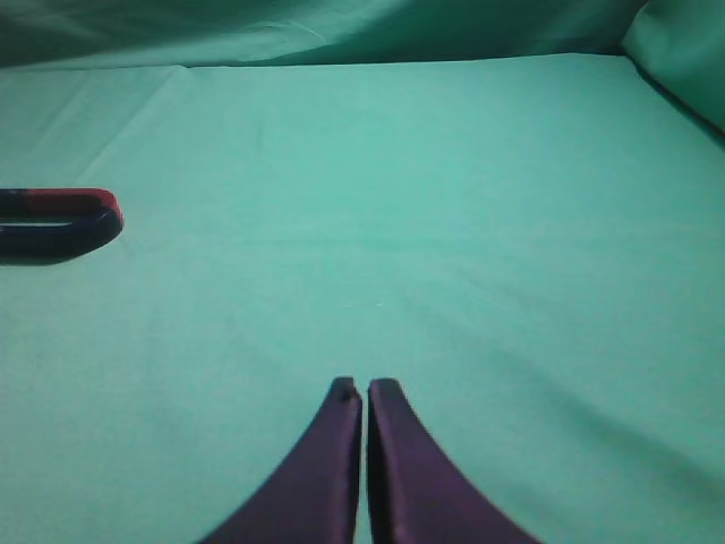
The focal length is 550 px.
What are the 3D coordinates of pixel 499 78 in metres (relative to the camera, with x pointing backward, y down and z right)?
(-0.580, -0.179, 0.139)

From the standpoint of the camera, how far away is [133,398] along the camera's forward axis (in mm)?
285

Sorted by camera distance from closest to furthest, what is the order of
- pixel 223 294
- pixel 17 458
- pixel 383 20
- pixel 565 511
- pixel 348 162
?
1. pixel 565 511
2. pixel 17 458
3. pixel 223 294
4. pixel 348 162
5. pixel 383 20

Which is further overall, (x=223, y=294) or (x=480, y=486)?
(x=223, y=294)

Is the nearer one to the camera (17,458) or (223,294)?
(17,458)

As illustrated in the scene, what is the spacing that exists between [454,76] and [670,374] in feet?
1.318

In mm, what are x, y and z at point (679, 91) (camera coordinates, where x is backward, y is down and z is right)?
(-498, -142, 279)

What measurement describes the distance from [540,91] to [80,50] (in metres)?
0.552

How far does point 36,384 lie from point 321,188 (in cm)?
23.0

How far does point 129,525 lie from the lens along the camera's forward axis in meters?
0.232

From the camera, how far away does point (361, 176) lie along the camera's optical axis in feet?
1.464

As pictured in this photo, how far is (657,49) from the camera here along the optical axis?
53.7cm

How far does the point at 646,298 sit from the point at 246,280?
240 millimetres

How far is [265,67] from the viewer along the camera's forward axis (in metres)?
0.660

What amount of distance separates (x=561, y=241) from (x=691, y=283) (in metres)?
0.078

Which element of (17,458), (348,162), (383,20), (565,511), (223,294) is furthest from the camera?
(383,20)

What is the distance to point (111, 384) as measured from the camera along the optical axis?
0.293 meters

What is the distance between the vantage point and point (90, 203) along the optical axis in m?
0.414

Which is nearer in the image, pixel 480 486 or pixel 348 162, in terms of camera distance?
pixel 480 486

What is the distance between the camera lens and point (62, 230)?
0.379 meters

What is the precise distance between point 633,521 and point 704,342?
11.7cm

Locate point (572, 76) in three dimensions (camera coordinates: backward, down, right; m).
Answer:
(-0.571, -0.179, 0.212)

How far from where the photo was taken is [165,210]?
0.421 meters
